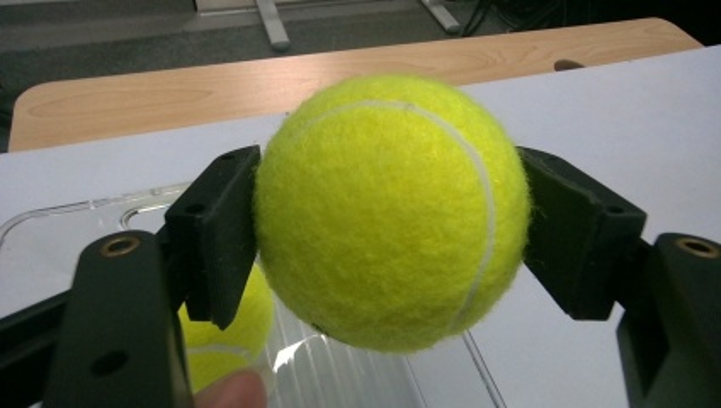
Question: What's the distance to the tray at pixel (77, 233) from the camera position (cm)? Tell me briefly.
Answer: Approximately 16 centimeters.

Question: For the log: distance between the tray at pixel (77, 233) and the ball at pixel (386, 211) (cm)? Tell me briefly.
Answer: About 16 centimeters.

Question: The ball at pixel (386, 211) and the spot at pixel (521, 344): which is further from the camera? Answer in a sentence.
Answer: The spot at pixel (521, 344) is further away.

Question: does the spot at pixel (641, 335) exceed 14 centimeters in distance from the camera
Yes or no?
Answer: no

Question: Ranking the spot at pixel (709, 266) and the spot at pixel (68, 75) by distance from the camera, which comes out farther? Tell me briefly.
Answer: The spot at pixel (68, 75).

